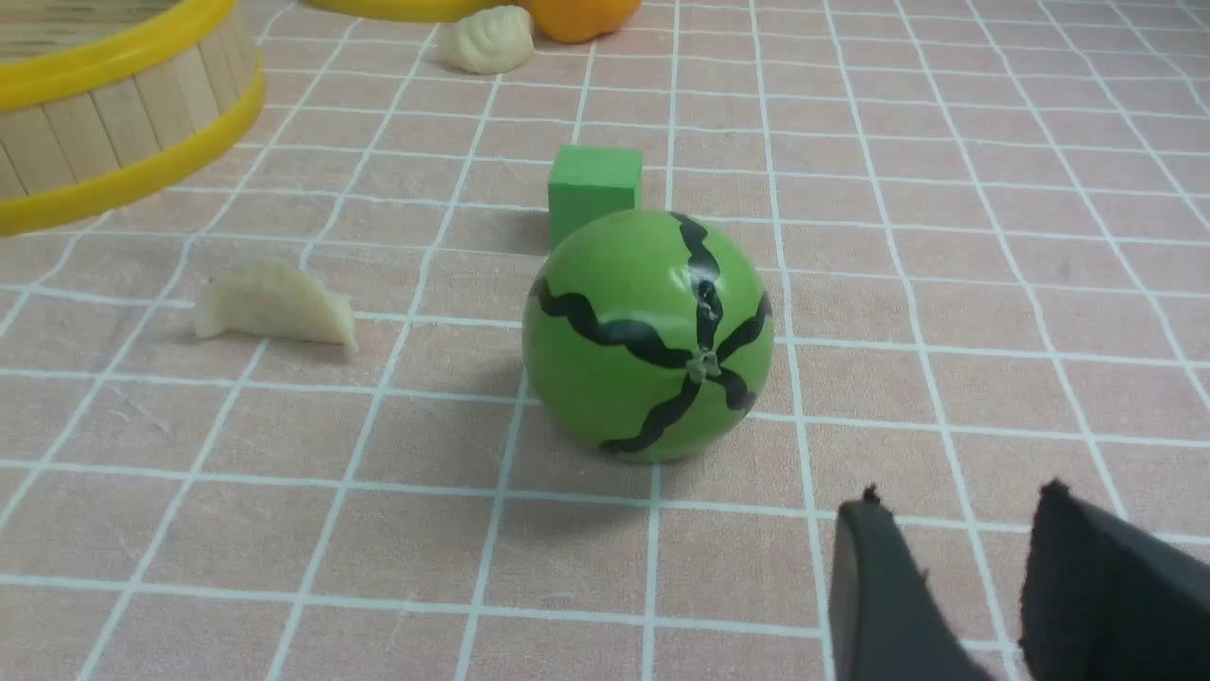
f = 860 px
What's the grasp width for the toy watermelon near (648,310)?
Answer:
7.4 cm
